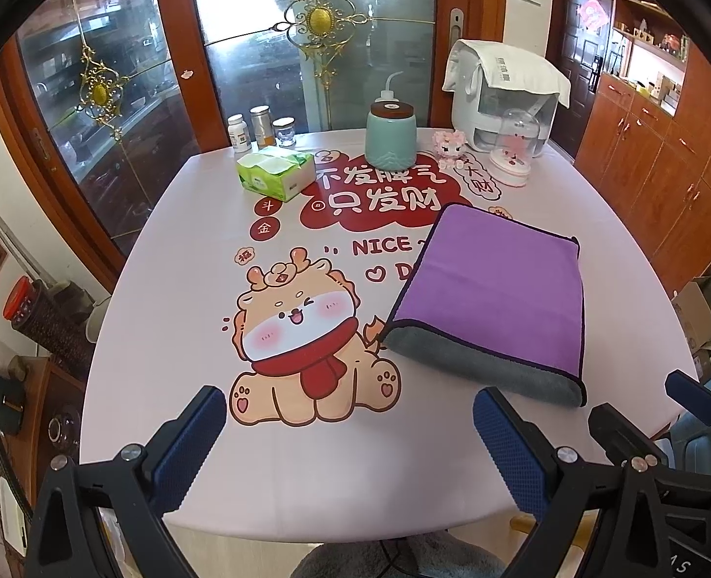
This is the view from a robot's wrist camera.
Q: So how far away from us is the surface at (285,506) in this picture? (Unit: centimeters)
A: 25.5 centimeters.
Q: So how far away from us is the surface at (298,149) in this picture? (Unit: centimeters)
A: 69.7 centimeters.
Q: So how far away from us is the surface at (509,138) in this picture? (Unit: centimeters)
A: 53.2 centimeters.
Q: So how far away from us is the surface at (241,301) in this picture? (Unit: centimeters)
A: 41.8 centimeters.
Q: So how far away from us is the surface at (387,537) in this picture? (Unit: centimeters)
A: 23.5 centimeters.
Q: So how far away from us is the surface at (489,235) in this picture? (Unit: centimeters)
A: 47.9 centimeters.
